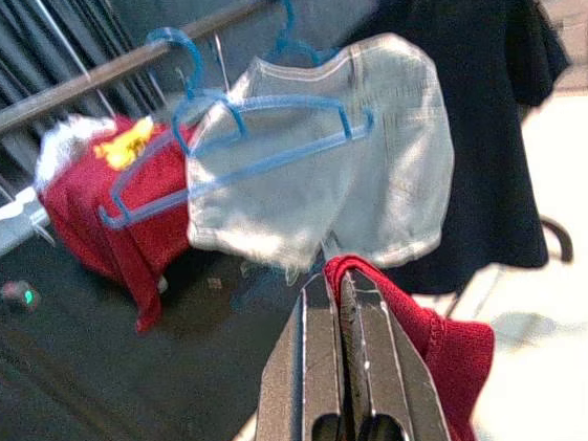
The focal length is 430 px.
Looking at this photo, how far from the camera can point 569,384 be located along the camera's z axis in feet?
2.947

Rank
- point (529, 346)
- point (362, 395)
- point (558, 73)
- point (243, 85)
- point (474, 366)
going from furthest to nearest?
point (529, 346) > point (558, 73) > point (243, 85) > point (474, 366) > point (362, 395)

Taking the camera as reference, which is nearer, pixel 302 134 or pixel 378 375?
pixel 378 375

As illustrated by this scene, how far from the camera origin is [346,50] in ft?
1.730

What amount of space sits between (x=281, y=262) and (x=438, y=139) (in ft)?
0.896

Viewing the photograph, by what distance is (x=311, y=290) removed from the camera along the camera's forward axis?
9.3cm

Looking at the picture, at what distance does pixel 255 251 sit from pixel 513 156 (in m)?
0.513

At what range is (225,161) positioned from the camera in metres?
0.544

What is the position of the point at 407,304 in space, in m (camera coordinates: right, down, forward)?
(0.029, 0.021, 0.107)

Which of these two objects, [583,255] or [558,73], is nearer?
[558,73]

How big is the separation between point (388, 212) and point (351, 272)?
20.41 inches

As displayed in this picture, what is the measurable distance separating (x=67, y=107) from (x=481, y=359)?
0.408m

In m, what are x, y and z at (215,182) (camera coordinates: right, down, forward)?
(-0.104, -0.050, 0.567)

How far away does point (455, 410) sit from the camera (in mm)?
109

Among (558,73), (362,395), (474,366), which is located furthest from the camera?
(558,73)

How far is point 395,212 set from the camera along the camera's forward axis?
597mm

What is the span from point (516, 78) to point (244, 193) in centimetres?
52.1

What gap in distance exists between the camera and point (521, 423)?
0.876 metres

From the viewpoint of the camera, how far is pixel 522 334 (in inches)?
40.53

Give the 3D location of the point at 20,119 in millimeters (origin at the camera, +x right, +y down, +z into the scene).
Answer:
(-233, -86, 370)

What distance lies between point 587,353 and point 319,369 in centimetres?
112.0

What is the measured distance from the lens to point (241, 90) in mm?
508

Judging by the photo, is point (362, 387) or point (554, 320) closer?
point (362, 387)
